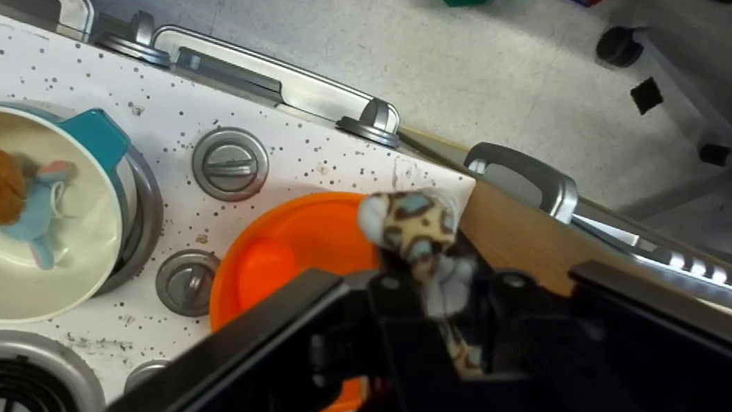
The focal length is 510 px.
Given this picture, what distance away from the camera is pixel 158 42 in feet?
1.46

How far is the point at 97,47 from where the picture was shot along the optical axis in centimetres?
32.1

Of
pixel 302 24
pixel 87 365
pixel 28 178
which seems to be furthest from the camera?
pixel 302 24

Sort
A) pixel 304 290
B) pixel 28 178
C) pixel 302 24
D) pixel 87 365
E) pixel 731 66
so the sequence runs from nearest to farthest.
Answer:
pixel 304 290
pixel 28 178
pixel 87 365
pixel 302 24
pixel 731 66

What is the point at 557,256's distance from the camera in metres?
0.30

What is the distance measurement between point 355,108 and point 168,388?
434 millimetres

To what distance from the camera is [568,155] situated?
1066mm

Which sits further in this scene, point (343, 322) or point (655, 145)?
point (655, 145)

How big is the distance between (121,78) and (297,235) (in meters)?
0.16

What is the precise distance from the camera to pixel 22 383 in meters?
0.36

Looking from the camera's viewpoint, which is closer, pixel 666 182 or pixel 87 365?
pixel 87 365

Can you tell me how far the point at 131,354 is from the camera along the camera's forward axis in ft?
1.27

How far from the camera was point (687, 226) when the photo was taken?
1.15m

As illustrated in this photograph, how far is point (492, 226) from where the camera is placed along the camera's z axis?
36.8 centimetres

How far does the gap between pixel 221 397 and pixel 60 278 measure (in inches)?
11.40

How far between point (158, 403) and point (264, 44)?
0.88 metres

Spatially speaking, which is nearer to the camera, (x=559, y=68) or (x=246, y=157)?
(x=246, y=157)

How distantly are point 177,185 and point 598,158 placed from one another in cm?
95.0

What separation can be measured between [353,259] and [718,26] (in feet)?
3.43

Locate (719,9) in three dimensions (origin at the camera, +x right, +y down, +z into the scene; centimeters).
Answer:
(68.5, -38.2, 103.1)

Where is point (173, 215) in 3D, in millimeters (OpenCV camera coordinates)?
(-140, 7, 364)

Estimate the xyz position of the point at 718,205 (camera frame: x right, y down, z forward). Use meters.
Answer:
(0.753, -0.002, 1.142)

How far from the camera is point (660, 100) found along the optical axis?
1.06 metres
